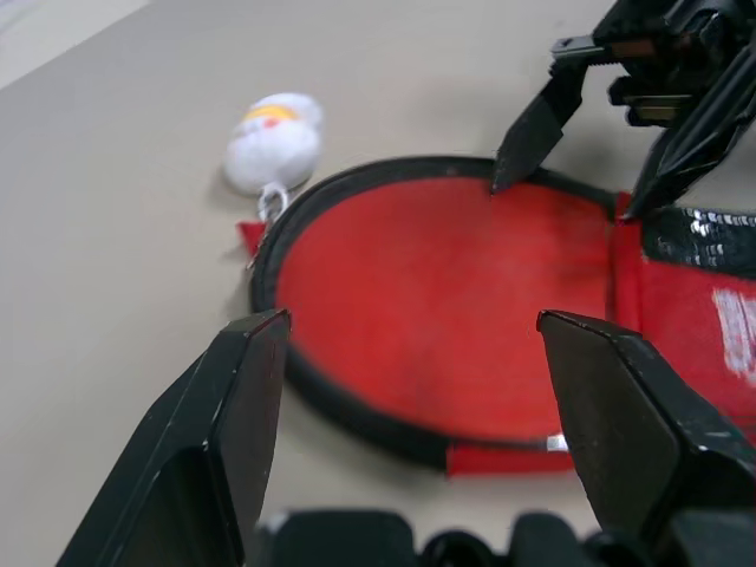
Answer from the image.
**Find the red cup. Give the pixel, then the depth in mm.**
I can't see the red cup here.

